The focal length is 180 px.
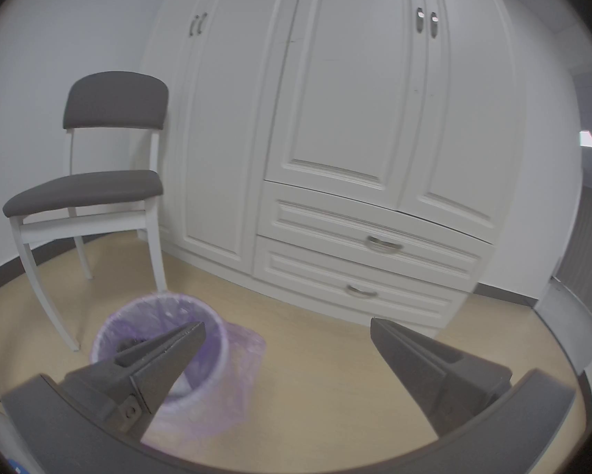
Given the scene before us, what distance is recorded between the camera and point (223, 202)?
59.3 centimetres

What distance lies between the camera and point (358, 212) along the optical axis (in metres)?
0.493

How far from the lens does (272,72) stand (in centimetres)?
40.8

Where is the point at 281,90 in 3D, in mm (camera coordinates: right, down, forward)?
(-35, -419, 425)

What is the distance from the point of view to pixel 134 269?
0.615 m

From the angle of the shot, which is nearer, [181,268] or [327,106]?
[327,106]

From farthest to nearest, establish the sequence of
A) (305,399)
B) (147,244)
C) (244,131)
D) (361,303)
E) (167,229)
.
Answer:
(147,244)
(167,229)
(361,303)
(244,131)
(305,399)

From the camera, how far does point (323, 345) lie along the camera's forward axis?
541 mm

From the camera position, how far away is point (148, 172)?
41.9cm

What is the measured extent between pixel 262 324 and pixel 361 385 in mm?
370

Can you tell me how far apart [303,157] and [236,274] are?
0.512 metres

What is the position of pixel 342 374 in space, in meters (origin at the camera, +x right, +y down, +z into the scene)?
(0.144, 0.406, 0.449)

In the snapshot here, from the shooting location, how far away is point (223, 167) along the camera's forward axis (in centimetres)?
54.9

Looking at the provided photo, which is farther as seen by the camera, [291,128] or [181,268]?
[181,268]

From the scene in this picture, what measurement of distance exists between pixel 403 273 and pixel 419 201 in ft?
0.730

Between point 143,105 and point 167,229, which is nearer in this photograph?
point 143,105

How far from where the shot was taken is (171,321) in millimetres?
298

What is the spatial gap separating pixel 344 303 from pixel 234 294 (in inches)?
16.62

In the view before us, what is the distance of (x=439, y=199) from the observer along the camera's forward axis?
1.406ft

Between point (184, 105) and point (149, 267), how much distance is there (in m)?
0.708

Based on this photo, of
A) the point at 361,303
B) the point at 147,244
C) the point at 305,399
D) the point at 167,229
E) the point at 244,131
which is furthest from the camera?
the point at 147,244

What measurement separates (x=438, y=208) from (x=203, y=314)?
0.640 metres

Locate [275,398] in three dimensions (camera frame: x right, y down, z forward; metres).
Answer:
(-0.044, 0.406, 0.356)
